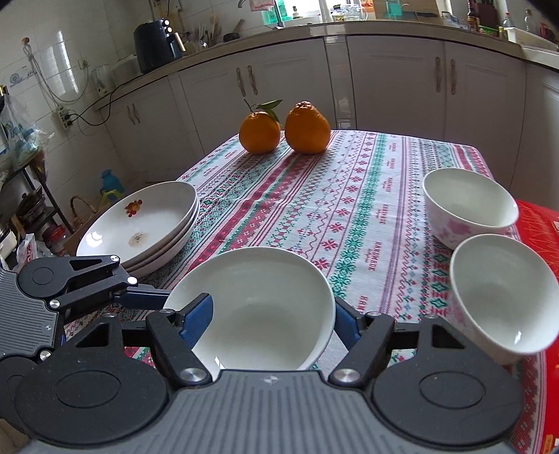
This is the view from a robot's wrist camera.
What's the distance from my viewpoint to the table @ (314,210)?
[A] 172mm
[B] 313mm
[C] 94mm
-> B
What's the distance to point (86,259) from the camera position?
[A] 248mm
[B] 104mm
[C] 160mm
-> C
From the camera, how far is the oranges @ (307,129)?
[A] 661mm
[B] 399mm
-> B
Is point (400,50) or point (278,136) the nearer one?
[A] point (278,136)
[B] point (400,50)
-> A
hey which is further back, point (206,132) or point (276,123)
[A] point (276,123)
[B] point (206,132)
-> B
hey which is further back, point (103,414) or point (477,295)
[A] point (477,295)
[B] point (103,414)
-> A
Judging from the image, how far is the table @ (314,210) from the oranges @ (307,129)?
[A] 169mm
[B] 107mm
[C] 67mm
-> A
Estimate, in the real 3D scene, the distance from point (86,259) to point (103,414).
[A] 83mm
[B] 319mm
[C] 626mm
[D] 163mm
-> D
